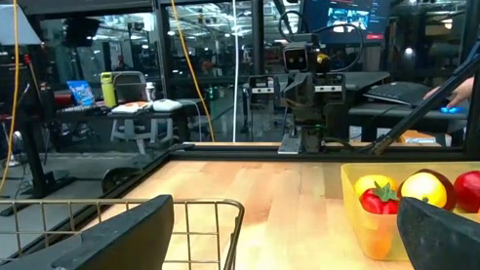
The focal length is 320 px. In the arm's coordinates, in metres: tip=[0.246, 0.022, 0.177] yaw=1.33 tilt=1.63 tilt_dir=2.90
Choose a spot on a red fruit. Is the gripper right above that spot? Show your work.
Red fruit: pixel (477, 183)
Going straight down, the gripper lands: below the picture
Gap right in the picture ~ 0.260 m
Gap up in the picture ~ 0.275 m
Picture right, in the arm's axes = (cos(yaw), sin(yaw)) = (cos(1.33), sin(1.33)) = (0.238, 0.971)
Picture up, in the arm's axes = (-sin(yaw), cos(yaw)) = (-0.971, 0.238)
Move = gap right * picture right + gap up * picture up = 0.260 * (0.238, 0.971) + 0.275 * (-0.971, 0.238) = (-0.205, 0.318) m
New position = tip + move = (0.246, 0.022) + (-0.205, 0.318) = (0.041, 0.340) m
Length of the move = sqrt((-0.205)**2 + 0.318**2) = 0.378 m
Lined up (within 0.02 m)? 0.378 >= 0.02, so no
